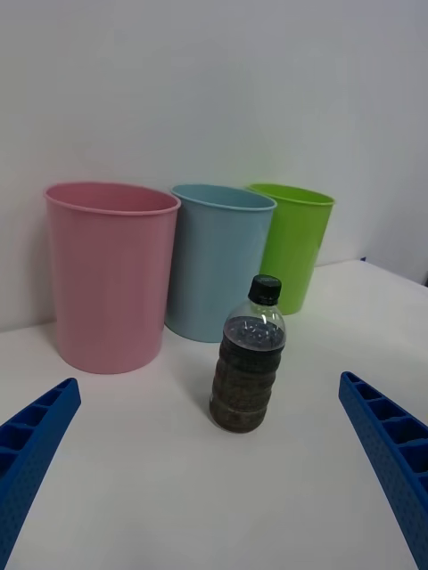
[request] Depth to the lime green bin at (295, 240), please.
[reply] The camera sees the lime green bin at (295, 240) at a depth of 60.2 cm.
[request] Is the pink bin at (112, 271) further away from the camera than point (248, 99)?
[reply] no
[request] How far away does the small PET bottle at (247, 354) sit from the point where this was shot?
[reply] The range from the camera to the small PET bottle at (247, 354) is 35.6 cm.
[request] Is the light blue bin at (220, 258) less than 20 cm away from where the picture was taken?
[reply] no
